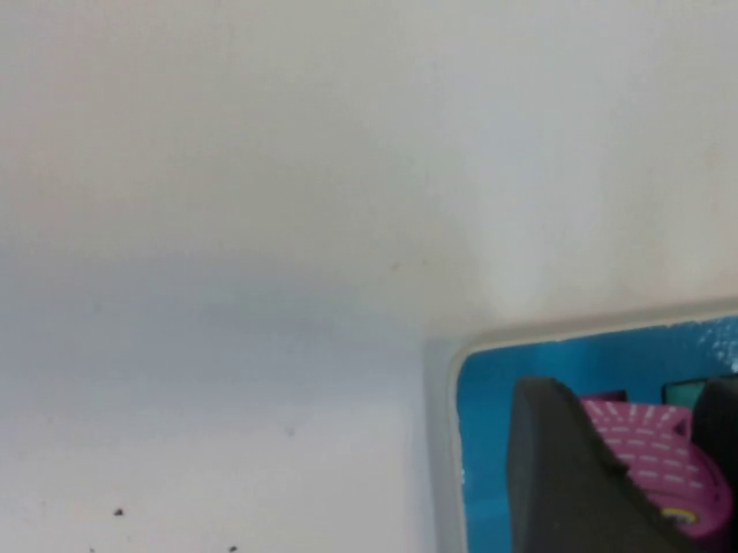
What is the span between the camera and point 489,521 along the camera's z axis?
0.159 metres

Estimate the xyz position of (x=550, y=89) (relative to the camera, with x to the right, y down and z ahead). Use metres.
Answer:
(0.039, -0.043, 0.154)

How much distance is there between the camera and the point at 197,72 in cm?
14.7

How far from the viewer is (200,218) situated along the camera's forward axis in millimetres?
151

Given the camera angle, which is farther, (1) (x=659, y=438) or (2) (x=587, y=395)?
(2) (x=587, y=395)

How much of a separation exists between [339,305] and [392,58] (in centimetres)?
5.5

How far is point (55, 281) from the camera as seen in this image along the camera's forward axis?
149 millimetres

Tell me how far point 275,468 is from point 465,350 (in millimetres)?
50

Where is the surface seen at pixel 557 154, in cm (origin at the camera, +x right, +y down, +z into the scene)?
(4.1, -2.9, 15.6)

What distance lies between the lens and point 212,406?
156mm

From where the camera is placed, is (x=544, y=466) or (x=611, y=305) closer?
(x=544, y=466)

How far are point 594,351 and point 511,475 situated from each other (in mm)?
49

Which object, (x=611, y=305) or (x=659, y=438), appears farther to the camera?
(x=611, y=305)

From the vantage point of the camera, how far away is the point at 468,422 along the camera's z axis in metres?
0.156

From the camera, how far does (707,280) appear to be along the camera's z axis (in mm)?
161

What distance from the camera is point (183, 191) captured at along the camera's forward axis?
15.0 centimetres

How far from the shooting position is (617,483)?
78 millimetres

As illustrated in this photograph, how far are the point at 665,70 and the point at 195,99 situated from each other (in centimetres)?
10.3

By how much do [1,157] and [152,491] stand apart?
78mm

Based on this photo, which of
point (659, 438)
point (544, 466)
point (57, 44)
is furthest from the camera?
point (57, 44)

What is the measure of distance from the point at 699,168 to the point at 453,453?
85mm

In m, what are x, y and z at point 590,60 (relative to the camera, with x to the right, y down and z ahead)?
(0.048, -0.049, 0.154)

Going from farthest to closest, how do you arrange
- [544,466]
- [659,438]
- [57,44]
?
[57,44] → [659,438] → [544,466]
